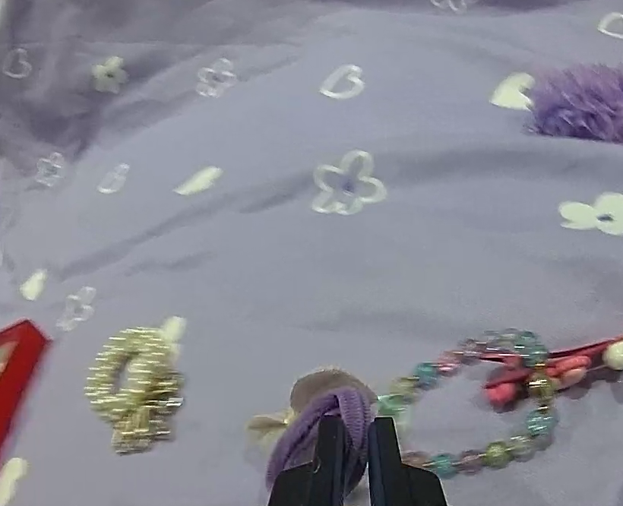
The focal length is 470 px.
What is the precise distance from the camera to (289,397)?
0.626 ft

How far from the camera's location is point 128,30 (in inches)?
18.35

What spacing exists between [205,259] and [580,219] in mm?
215

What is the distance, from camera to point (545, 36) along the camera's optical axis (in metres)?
0.31

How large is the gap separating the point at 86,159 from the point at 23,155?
0.12 meters

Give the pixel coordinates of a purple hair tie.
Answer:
(310, 419)

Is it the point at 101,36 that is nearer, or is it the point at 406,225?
the point at 406,225

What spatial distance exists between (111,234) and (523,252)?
0.34 m

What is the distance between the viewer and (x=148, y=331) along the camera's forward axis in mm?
261

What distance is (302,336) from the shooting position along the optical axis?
0.694 ft

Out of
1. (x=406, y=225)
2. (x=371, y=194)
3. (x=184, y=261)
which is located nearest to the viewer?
(x=406, y=225)

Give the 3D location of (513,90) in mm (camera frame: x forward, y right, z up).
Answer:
(291, 137, 117)

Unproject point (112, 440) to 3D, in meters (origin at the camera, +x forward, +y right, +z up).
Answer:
(0.220, -0.109, -0.096)

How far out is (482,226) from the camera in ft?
0.69

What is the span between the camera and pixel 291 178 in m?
0.30

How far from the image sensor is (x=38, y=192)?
512 mm

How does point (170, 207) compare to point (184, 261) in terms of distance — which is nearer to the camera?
point (184, 261)

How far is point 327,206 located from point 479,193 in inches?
3.51
